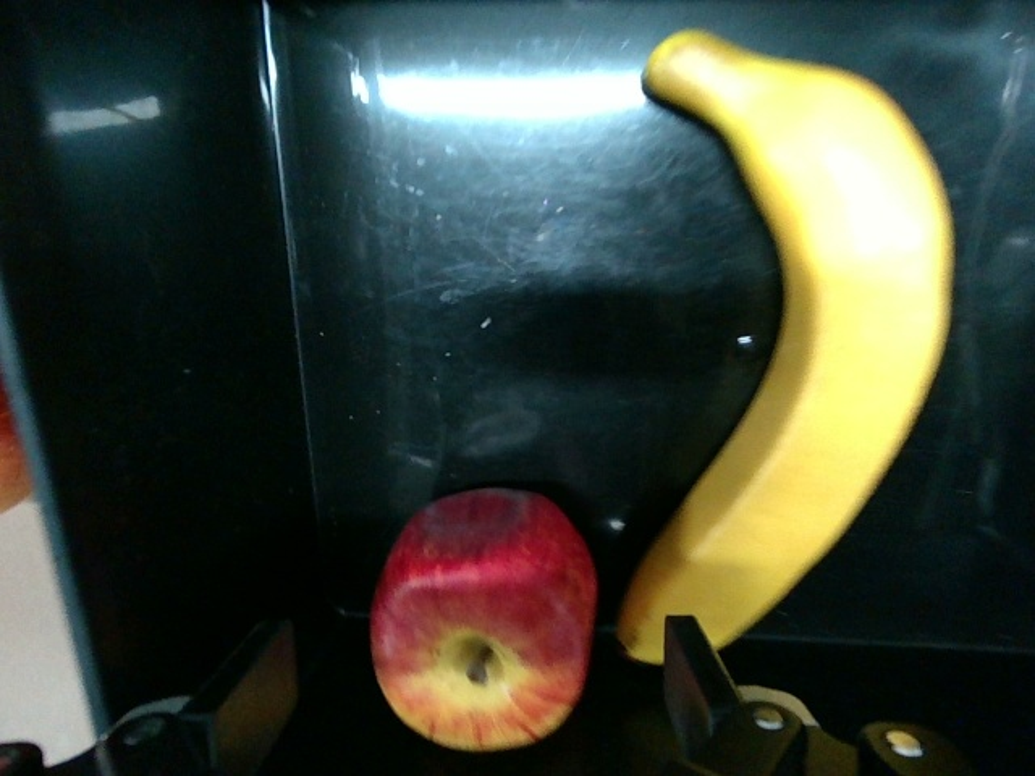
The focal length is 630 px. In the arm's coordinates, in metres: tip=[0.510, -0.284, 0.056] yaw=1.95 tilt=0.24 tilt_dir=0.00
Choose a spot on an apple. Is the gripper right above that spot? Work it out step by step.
Apple: at (482, 615)
Where the gripper would land: (484, 625)
Error right in the picture ≈ 0.000 m
Error up in the picture ≈ 0.002 m
Picture right, in the arm's axes = (cos(yaw), sin(yaw)) = (cos(1.95), sin(1.95)) = (-0.370, 0.929)
Picture up, in the arm's axes = (-sin(yaw), cos(yaw)) = (-0.929, -0.370)
Move = error right × picture right + error up × picture up = 0.000 × (-0.370, 0.929) + 0.002 × (-0.929, -0.370) = (-0.002, -0.001) m
Target = tip + move = (0.510, -0.284) + (-0.002, -0.001) = (0.508, -0.285) m
Distance to move = √((-0.002)² + (-0.001)²) = 0.002 m
Lined up (within 0.02 m)? 0.002 < 0.02, so yes
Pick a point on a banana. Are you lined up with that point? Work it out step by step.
Banana: at (825, 372)
Where the gripper would land: (484, 625)
Error right in the picture ≈ 0.090 m
Error up in the picture ≈ 0.062 m
Picture right, in the arm's axes = (cos(yaw), sin(yaw)) = (cos(1.95), sin(1.95)) = (-0.370, 0.929)
Picture up, in the arm's axes = (-sin(yaw), cos(yaw)) = (-0.929, -0.370)
Move = error right × picture right + error up × picture up = 0.090 × (-0.370, 0.929) + 0.062 × (-0.929, -0.370) = (-0.091, 0.061) m
Target = tip + move = (0.510, -0.284) + (-0.091, 0.061) = (0.419, -0.223) m
Distance to move = √((-0.091)² + 0.061²) = 0.110 m
Lined up (within 0.02 m)? 0.110 ≥ 0.02, so no
